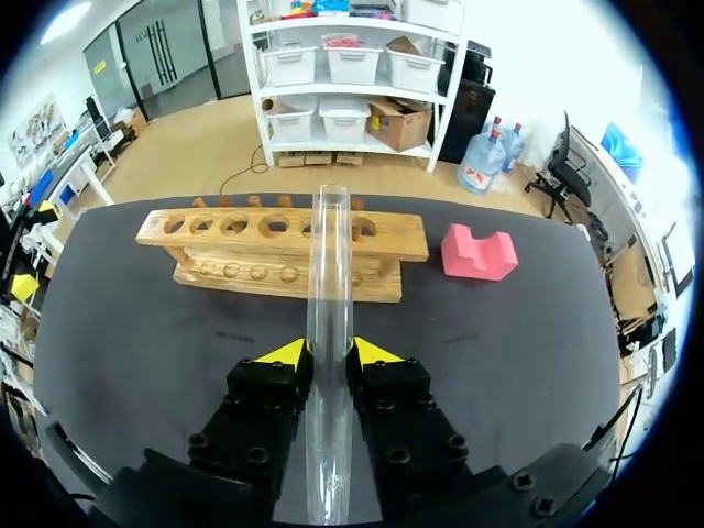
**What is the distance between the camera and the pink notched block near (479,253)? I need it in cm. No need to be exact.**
Its depth is about 22 centimetres.

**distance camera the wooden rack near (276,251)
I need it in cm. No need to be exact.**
Its depth is about 15 centimetres.

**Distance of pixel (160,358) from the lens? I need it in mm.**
174 millimetres.

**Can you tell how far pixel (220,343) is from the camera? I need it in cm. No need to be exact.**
19 centimetres, roughly.

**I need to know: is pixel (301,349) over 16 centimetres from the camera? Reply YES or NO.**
NO.

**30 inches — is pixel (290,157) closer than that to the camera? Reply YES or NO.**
NO.

